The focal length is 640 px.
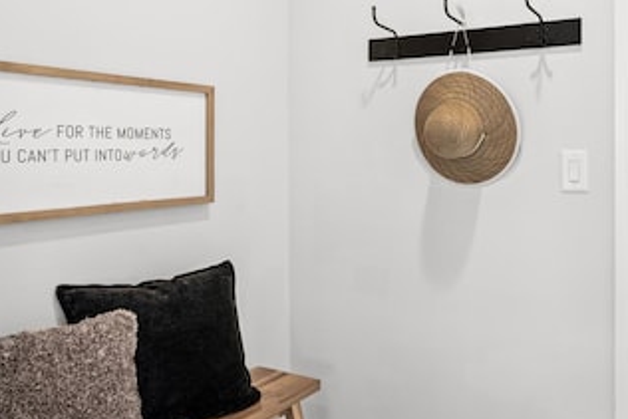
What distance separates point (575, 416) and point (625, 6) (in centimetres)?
121

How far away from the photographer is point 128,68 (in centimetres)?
199

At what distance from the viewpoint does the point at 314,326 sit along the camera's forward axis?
2.51 meters

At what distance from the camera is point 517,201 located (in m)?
1.94

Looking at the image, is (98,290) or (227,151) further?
(227,151)

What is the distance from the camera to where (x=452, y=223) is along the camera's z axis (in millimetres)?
2104

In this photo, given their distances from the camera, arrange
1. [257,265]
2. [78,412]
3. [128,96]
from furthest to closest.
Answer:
1. [257,265]
2. [128,96]
3. [78,412]

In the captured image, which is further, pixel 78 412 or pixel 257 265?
pixel 257 265

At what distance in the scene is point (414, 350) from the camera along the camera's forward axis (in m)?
2.25

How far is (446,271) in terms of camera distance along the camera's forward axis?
2.13m

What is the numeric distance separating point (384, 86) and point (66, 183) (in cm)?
101

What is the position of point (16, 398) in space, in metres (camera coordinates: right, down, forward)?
(-0.63, 0.40, 1.62)

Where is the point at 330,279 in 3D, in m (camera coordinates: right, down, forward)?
(0.08, 0.25, 2.45)

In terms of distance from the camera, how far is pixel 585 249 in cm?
181

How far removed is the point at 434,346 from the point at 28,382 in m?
1.17

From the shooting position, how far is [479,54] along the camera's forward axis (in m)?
1.96

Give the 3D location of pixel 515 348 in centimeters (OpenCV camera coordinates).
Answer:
(64, 44, 200)

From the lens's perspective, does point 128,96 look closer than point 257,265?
Yes

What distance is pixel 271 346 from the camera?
2522mm

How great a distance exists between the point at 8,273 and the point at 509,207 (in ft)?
4.49

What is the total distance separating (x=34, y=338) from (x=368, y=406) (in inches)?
45.9

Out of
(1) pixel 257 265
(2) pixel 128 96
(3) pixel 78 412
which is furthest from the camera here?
(1) pixel 257 265

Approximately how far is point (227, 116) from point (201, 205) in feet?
1.04
